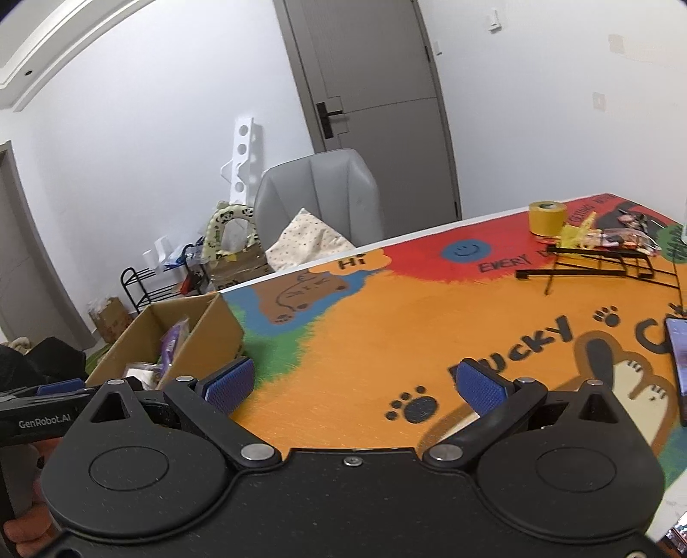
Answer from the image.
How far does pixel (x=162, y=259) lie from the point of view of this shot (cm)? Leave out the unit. 191.2
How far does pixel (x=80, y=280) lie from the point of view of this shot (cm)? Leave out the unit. 203.7
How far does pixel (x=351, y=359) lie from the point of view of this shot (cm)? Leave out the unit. 38.7
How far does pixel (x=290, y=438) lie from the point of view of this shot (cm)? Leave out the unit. 30.1
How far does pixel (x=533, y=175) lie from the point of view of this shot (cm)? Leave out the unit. 109.0
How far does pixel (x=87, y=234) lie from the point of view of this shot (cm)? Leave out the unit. 187.7
